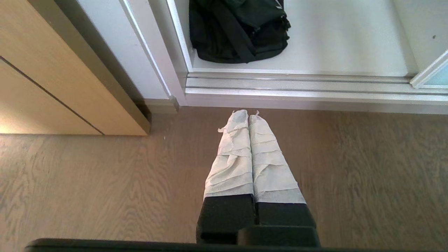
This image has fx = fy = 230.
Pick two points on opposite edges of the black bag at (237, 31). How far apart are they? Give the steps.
Actual span: about 33.8 cm
Opposite edges: (190, 31), (286, 31)
Span in the image = 286 - 190 = 96 px
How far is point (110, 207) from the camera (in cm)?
69.4
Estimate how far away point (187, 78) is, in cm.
79.8
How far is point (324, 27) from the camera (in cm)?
85.7
